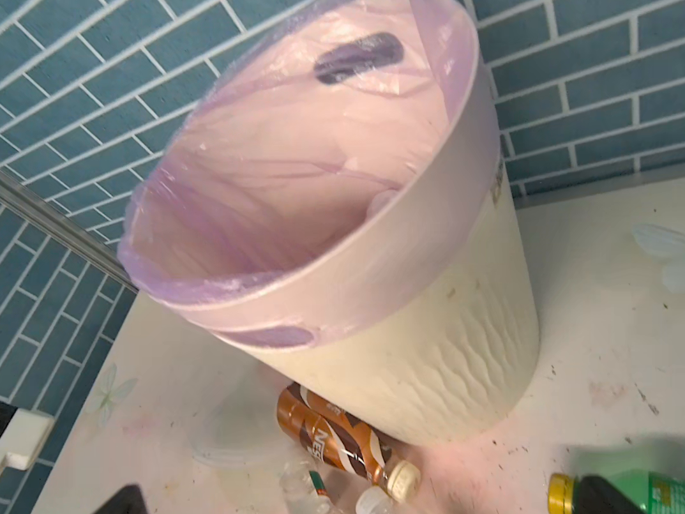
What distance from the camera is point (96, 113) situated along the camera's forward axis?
0.591m

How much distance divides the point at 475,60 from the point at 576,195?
35.2cm

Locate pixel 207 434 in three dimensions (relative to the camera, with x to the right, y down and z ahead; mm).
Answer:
(-179, 223, 585)

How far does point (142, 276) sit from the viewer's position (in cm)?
25.5

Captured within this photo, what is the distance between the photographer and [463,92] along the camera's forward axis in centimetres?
23.0

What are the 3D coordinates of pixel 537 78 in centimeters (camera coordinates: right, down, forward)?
(19.9, -17.0, 43.1)

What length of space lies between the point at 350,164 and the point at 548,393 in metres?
0.283

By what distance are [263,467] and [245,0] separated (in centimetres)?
47.8

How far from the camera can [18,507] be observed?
2.355 ft

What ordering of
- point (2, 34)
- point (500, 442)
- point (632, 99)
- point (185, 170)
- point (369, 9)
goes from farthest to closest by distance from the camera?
point (2, 34) → point (632, 99) → point (500, 442) → point (185, 170) → point (369, 9)

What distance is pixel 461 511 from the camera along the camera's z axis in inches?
15.18

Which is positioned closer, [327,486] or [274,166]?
[274,166]

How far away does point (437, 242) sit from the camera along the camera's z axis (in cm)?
22.1

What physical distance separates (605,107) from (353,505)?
46.3 centimetres

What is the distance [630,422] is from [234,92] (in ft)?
1.409

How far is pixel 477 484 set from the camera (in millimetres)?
390

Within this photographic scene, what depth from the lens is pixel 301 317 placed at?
0.221 metres

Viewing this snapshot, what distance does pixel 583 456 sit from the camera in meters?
0.361

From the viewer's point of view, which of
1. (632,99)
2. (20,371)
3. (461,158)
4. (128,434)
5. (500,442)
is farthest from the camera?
(20,371)

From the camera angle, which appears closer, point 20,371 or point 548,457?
point 548,457

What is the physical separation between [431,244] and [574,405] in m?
0.269

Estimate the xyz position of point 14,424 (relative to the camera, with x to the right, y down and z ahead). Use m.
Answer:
(-0.196, 0.094, 0.266)

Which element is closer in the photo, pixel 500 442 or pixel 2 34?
pixel 500 442
